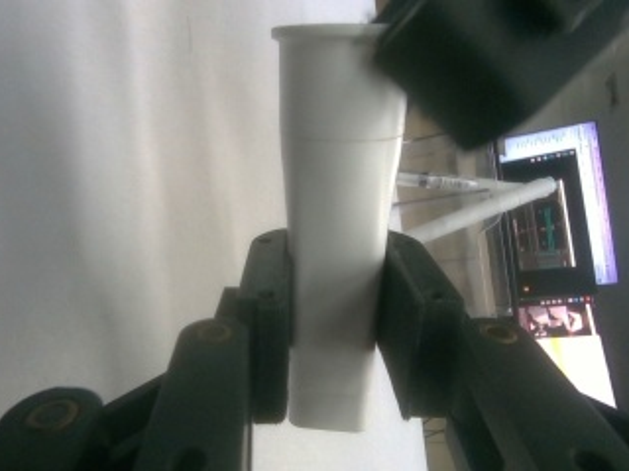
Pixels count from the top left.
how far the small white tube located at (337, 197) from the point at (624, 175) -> About 3186 mm.
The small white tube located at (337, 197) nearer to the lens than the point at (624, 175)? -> yes
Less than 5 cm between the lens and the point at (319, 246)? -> no
